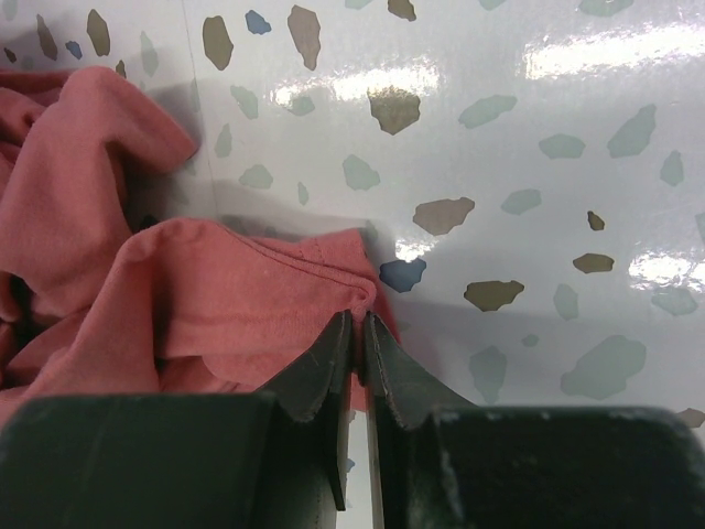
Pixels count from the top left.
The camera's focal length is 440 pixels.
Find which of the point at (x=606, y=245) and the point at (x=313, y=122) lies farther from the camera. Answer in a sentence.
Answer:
That would be the point at (x=313, y=122).
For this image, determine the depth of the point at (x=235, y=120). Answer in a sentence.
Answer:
It's about 0.171 m away.
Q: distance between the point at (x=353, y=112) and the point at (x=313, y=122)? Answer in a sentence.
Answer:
I get 0.016 m.
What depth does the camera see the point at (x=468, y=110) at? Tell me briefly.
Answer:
Depth: 0.130 m.
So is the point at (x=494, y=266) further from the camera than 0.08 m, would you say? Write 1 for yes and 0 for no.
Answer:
1
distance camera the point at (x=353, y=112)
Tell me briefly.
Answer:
Somewhere near 0.147 m.
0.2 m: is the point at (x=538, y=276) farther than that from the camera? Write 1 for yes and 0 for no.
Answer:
0
